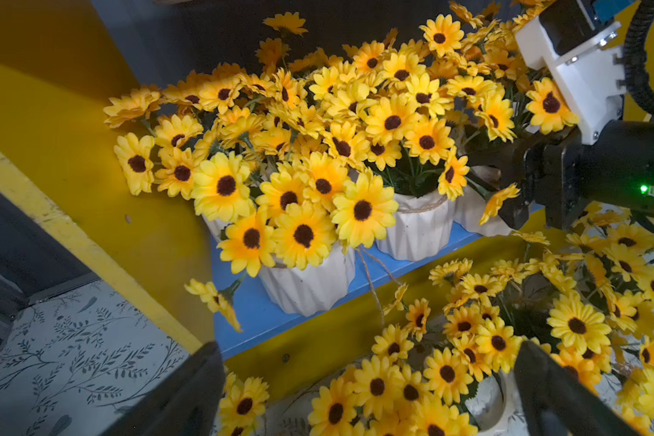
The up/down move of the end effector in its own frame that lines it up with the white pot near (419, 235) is 7.0 cm down.
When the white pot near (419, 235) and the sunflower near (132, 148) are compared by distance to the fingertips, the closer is the white pot.
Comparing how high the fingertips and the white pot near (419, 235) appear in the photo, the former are lower.
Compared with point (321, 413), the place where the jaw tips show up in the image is higher.
